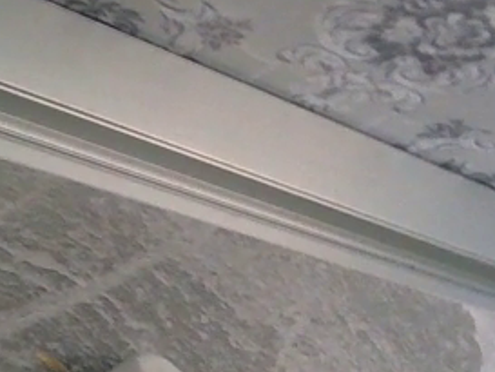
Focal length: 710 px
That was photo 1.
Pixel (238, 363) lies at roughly 12 cm from the camera.
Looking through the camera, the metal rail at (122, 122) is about 14 cm away.
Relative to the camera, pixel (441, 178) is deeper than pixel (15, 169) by 8 cm.
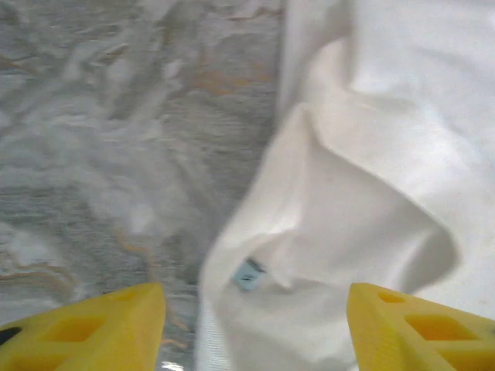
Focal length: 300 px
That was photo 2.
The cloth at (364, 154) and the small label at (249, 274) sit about 8 cm from each other.
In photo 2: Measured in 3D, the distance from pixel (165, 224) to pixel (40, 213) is 6 cm.
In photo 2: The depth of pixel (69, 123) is 14 cm.
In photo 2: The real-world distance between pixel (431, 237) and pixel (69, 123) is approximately 20 cm.
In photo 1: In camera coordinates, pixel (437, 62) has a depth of 15 cm.
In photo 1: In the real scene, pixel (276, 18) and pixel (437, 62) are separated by 3 cm, point to point.
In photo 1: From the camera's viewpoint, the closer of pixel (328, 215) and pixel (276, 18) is pixel (276, 18).
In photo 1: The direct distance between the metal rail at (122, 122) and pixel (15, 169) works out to 4 cm.
